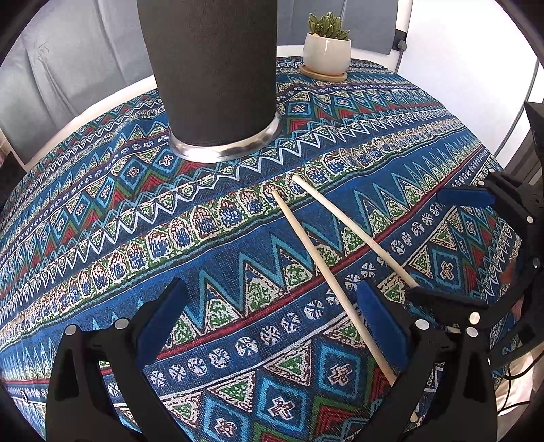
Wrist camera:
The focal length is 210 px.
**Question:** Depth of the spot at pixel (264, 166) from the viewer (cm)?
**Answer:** 16.2 centimetres.

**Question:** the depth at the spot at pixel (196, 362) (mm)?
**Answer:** 92 millimetres.

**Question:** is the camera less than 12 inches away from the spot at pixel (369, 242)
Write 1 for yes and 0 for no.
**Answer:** 1

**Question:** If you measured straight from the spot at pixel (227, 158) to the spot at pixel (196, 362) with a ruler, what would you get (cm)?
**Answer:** 15.1 centimetres.

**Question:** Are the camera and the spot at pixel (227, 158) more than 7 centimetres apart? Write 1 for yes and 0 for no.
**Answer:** 1

